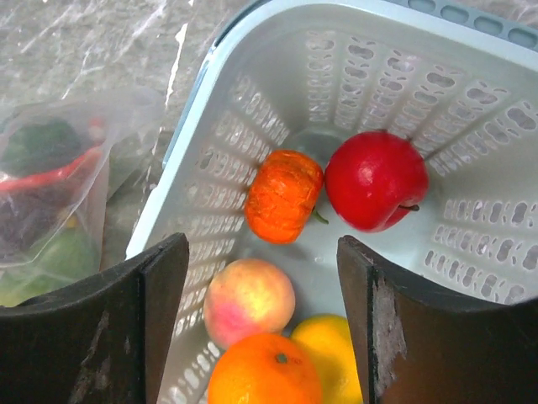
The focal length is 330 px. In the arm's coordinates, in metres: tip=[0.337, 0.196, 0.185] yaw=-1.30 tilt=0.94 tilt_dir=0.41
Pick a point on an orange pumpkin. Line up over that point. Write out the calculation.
Orange pumpkin: pixel (284, 191)
Going straight down, the gripper lands at: (297, 227)
Offset right in the picture ≈ -0.009 m
Offset up in the picture ≈ 0.027 m
Picture right, in the arm's axes = (cos(yaw), sin(yaw)) = (cos(-1.30), sin(-1.30)) = (0.267, -0.964)
Picture up, in the arm's axes = (-sin(yaw), cos(yaw)) = (0.964, 0.267)
Move = offset right × picture right + offset up × picture up = -0.009 × (0.267, -0.964) + 0.027 × (0.964, 0.267) = (0.024, 0.016) m
New position = tip + move = (0.337, 0.196) + (0.024, 0.016) = (0.361, 0.212) m
Length of the move = √(0.024² + 0.016²) = 0.029 m
Lined up already (within 0.02 m)? 0.029 ≥ 0.02, so no
